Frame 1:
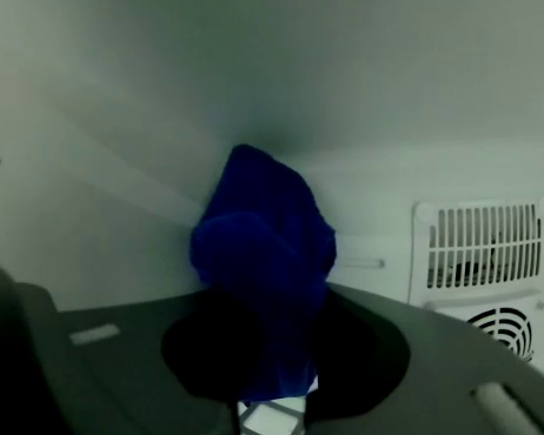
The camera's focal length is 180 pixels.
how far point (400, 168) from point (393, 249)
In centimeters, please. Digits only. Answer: 5
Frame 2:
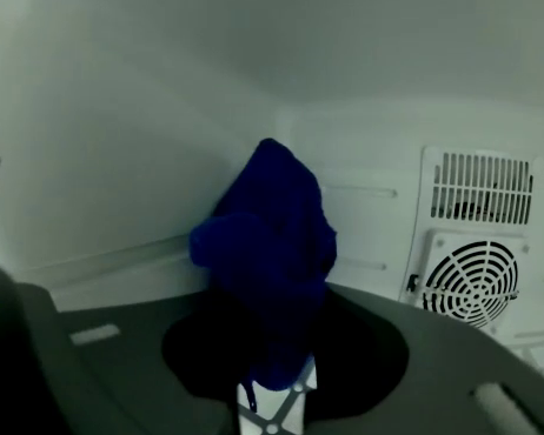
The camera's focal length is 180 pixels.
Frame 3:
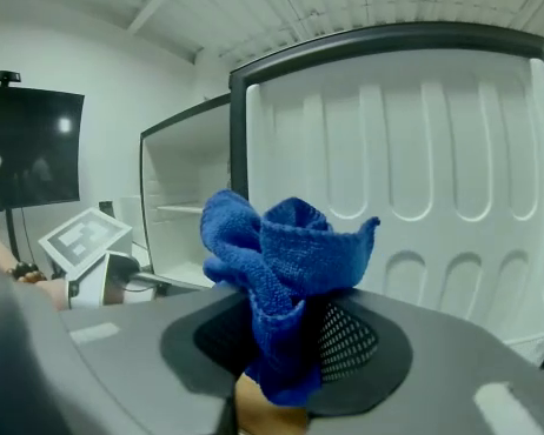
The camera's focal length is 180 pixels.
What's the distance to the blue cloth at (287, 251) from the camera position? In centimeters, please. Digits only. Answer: 8
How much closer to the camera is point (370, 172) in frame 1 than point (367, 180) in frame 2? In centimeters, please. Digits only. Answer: 2
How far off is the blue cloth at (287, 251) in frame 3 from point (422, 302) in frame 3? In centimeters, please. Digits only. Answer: 17
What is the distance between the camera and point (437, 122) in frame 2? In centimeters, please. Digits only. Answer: 8
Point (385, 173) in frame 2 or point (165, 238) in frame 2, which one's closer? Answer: point (165, 238) in frame 2
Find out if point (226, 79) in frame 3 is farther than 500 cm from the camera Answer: no
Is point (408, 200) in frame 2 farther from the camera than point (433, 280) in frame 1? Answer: yes
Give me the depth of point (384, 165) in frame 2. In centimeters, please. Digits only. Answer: 11
